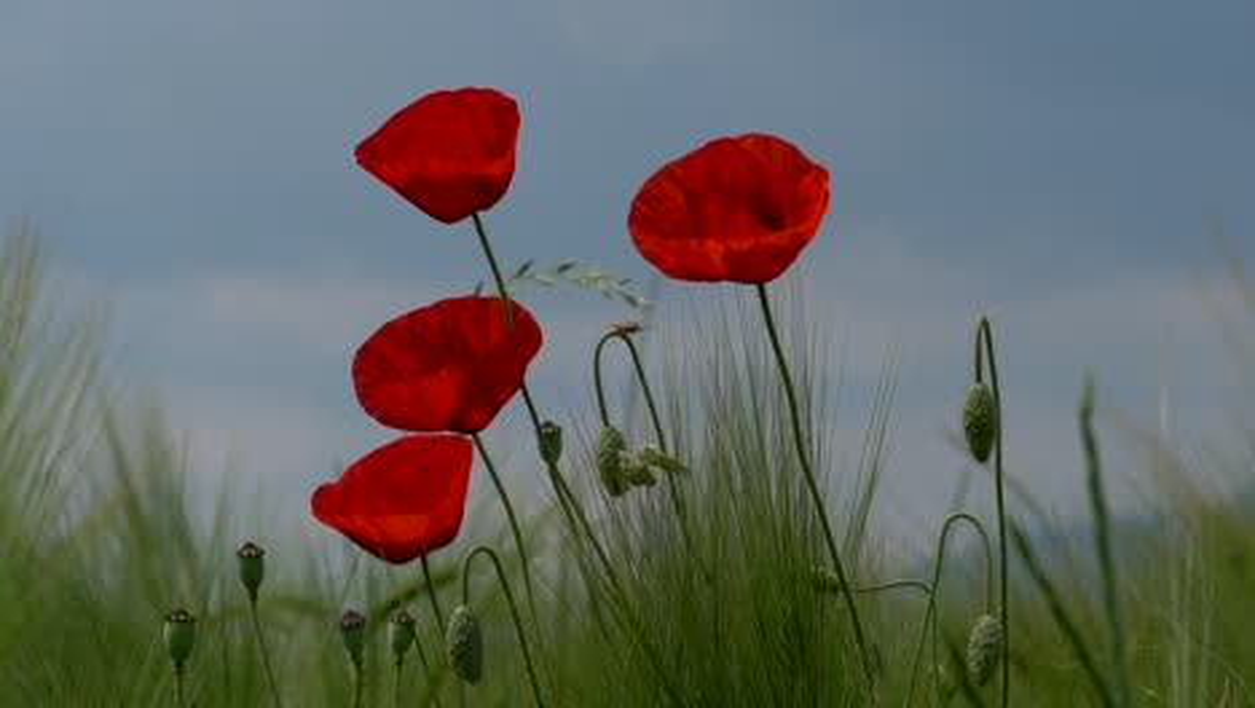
If you measured from the camera, would the spot at pixel (312, 604) or the red poppy flower located at (730, 210) be closer? Reply in plain English.
The closer one is the red poppy flower located at (730, 210).
distance from camera to the spot at pixel (411, 481)? Reply in plain English.
It's roughly 91 cm from the lens.
How far does the spot at pixel (486, 333) lie from the point of view of this shot? Reply in plain English.
It's 90 cm away.
Estimate how far from the lens the spot at pixel (17, 492) is. Reply in plain English.
103 cm, roughly.
Distance from the spot at pixel (17, 492) to the red poppy flower located at (730, 210)? Reply in plain English.
That's roughly 34 cm.
